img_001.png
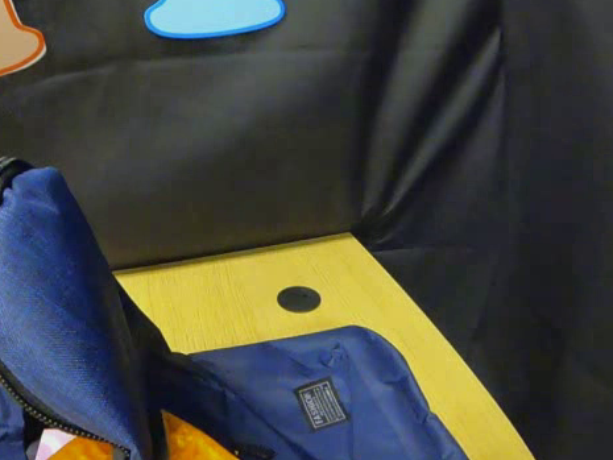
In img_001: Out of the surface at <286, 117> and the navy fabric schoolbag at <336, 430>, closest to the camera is the navy fabric schoolbag at <336, 430>.
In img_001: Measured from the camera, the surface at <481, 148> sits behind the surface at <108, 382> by 521 millimetres.
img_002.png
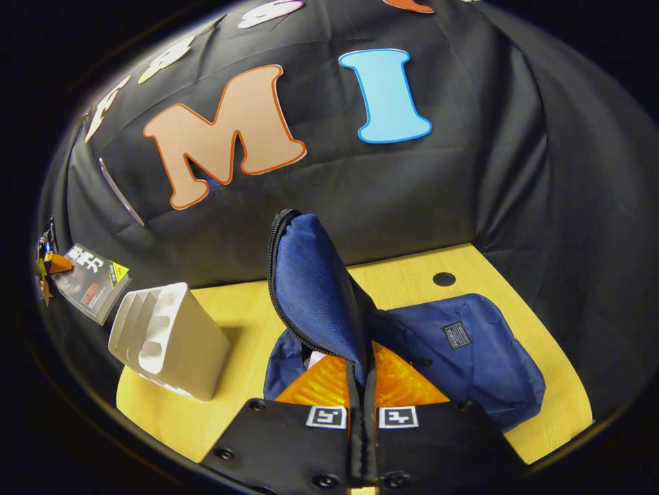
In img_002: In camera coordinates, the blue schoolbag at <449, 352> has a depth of 254 millimetres.
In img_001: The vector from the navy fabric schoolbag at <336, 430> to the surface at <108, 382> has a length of 266 millimetres.
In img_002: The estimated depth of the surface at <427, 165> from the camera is 428 millimetres.
